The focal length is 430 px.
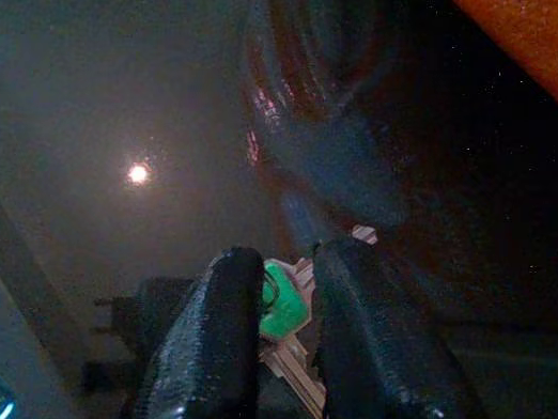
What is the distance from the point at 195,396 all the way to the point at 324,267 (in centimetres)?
3.8

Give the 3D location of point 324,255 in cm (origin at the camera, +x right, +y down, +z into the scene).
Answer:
(0.9, 0.9, 8.8)

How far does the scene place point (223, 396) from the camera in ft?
0.196

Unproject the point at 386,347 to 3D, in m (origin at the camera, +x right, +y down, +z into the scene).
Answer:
(0.016, 0.021, 0.065)

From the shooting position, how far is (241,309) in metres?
0.073

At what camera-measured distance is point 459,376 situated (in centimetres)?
6.3

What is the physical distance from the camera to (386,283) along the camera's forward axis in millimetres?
78

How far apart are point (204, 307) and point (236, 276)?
0.012 metres

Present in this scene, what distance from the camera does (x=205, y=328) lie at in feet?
0.219

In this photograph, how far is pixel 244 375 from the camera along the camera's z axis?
6.4 cm

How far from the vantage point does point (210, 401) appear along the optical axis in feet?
0.191

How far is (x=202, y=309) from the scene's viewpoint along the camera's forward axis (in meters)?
0.070
